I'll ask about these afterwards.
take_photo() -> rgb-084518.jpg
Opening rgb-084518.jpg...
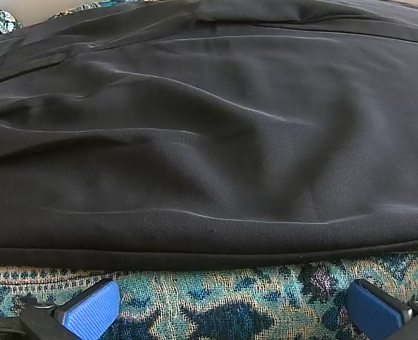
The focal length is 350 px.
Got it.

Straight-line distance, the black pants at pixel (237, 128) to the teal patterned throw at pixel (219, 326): 106mm.
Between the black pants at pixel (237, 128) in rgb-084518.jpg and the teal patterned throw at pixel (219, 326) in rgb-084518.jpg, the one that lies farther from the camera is the black pants.
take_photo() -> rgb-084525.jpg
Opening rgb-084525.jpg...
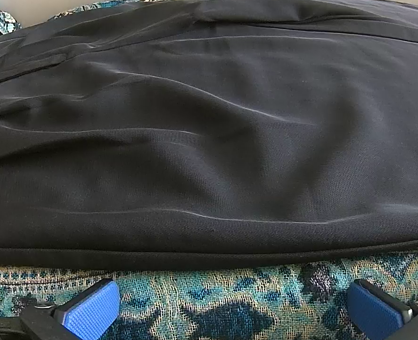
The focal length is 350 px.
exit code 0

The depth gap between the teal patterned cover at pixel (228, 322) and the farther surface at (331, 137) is 50mm.
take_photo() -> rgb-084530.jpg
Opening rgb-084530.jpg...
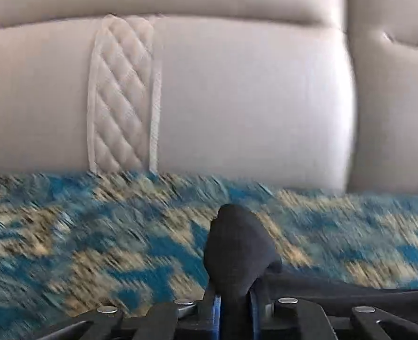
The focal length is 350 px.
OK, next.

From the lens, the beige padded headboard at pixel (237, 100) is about 448mm away.
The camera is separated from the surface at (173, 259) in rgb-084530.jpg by 275mm.
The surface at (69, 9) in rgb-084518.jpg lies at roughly 524mm from the camera.
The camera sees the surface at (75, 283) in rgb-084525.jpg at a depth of 149mm.
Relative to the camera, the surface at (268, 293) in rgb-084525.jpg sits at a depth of 142mm.
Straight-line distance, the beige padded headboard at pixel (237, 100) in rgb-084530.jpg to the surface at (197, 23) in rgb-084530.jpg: 126mm.
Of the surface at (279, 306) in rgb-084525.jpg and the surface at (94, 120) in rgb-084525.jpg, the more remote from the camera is the surface at (94, 120) in rgb-084525.jpg.
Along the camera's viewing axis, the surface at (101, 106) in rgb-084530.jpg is 429mm out.
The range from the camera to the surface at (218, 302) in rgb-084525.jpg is 142mm.
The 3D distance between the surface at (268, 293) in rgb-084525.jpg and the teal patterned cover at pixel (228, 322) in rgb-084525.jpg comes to 21mm.
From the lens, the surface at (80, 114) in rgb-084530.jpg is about 429mm away.
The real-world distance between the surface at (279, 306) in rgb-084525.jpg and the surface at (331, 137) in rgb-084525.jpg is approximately 99mm.
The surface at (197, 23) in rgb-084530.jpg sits 456mm from the camera.
